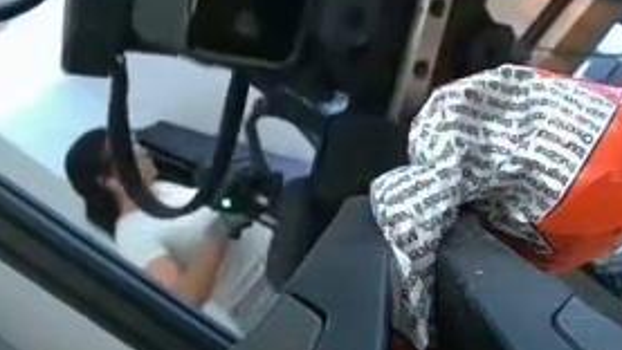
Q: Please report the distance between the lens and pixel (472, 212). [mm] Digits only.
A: 100
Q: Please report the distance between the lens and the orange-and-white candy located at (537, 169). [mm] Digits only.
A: 98
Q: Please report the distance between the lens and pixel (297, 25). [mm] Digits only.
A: 239
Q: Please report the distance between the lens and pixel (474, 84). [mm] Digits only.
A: 104
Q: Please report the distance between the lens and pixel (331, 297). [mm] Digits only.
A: 76
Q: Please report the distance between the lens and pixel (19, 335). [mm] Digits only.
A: 3129
